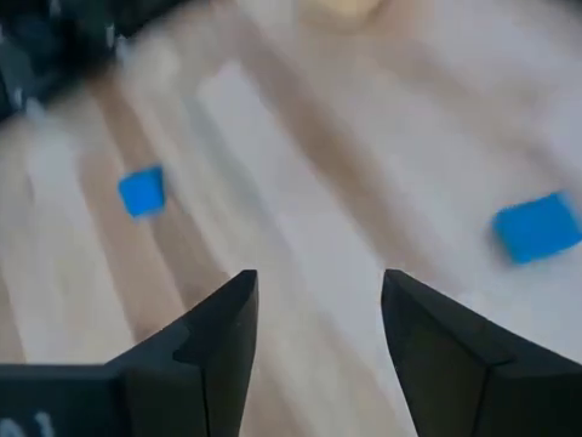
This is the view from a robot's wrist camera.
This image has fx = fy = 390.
State the distance between the gripper fingertips and the blue block near (538, 228). Reply in plain English.
Answer:
About 17.4 centimeters.
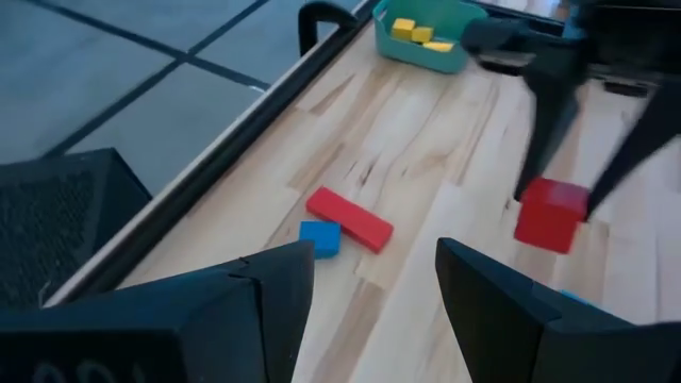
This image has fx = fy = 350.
State the distance between the gripper fingertips and the red block near (369, 230). Reply in plain English.
Answer:
About 23.4 centimeters.
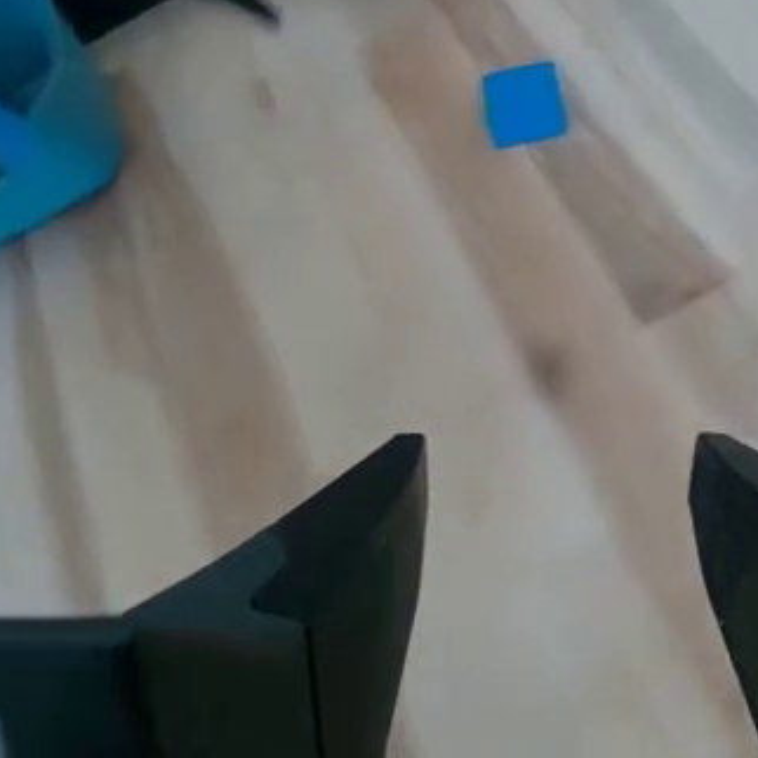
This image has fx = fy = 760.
State the distance between the gripper fingertips and the blue block near (523, 88). Reply in plain English.
Answer:
About 23.7 centimeters.
